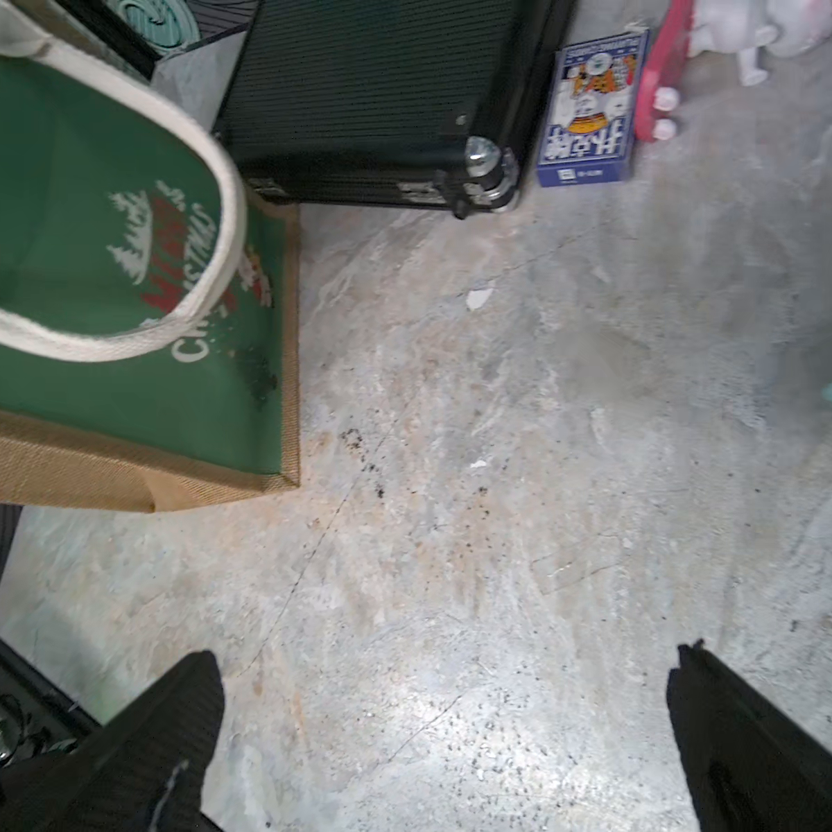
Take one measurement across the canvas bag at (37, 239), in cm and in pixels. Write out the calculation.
Physical size ≈ 28.1 cm
Edge pixels: (25, 502), (47, 36)
Size in the image = √((47 − 25)² + (502 − 36)²) = 467 px
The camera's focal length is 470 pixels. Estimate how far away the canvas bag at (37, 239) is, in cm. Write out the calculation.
Depth = focal length × physical size / size in the image = 470 × 28.1 / 467 = 28.3 cm
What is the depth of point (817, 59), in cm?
27.4
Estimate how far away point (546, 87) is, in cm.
33.1
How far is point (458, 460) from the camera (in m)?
0.325
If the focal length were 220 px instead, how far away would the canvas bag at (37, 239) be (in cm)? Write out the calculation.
Depth = focal length × physical size / size in the image = 220 × 28.1 / 467 = 13.2 cm
